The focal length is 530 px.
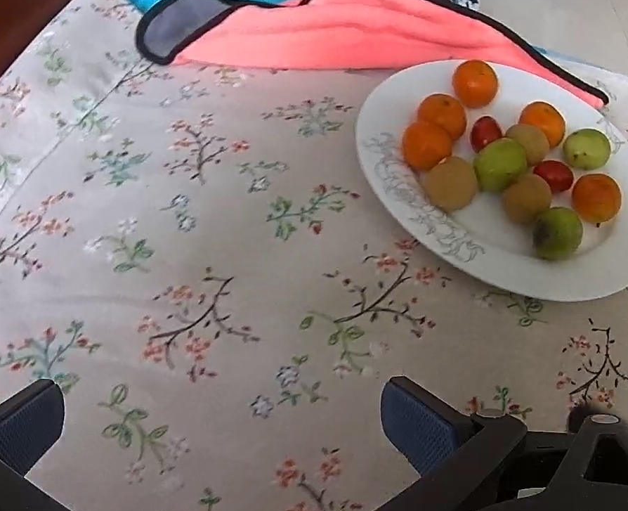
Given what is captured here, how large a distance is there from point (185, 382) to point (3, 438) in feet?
0.45

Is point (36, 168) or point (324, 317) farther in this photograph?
point (36, 168)

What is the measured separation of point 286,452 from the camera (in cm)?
21.3

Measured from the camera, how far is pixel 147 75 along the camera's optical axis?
1.213ft

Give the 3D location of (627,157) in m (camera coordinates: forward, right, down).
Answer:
(0.320, 0.225, -0.068)

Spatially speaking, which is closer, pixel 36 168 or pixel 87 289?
pixel 87 289

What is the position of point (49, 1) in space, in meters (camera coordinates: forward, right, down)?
(0.342, -0.201, -0.204)

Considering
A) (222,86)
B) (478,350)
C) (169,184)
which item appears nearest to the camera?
(478,350)

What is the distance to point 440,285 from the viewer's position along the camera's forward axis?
26.4 cm

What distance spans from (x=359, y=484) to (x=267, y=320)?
0.292 ft

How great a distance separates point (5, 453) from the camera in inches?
3.63

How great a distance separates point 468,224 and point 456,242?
24 mm

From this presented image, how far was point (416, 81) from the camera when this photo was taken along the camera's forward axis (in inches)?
13.77

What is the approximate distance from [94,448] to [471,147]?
27.6 centimetres

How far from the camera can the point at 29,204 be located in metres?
0.28

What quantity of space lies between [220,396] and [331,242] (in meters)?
0.10

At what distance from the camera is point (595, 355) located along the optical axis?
0.25 meters

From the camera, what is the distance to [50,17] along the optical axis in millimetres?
350

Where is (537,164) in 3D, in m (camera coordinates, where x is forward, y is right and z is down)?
(0.305, 0.141, -0.056)

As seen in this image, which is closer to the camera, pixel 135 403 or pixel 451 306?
pixel 135 403

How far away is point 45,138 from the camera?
31.6 centimetres

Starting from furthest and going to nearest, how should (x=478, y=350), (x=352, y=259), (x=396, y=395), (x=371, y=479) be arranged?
1. (x=352, y=259)
2. (x=478, y=350)
3. (x=371, y=479)
4. (x=396, y=395)

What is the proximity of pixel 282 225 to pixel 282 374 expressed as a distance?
0.09 meters
